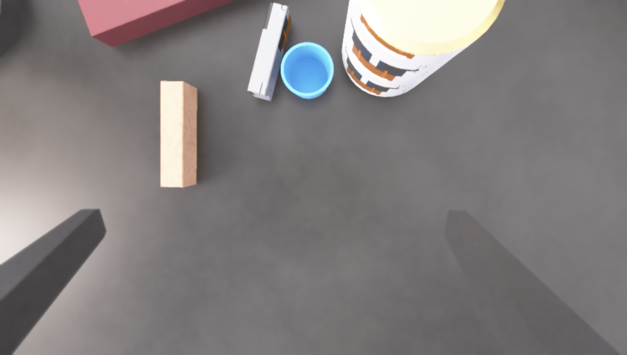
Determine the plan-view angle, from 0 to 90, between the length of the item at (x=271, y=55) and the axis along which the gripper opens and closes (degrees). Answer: 75
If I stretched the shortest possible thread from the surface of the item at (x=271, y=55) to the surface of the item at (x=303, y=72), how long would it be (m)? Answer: 0.005
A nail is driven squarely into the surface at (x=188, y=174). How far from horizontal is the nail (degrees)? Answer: 0
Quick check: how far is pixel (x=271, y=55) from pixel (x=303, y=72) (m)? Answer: 0.033
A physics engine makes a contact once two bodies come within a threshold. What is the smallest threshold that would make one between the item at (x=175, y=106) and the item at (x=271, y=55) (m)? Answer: 0.045
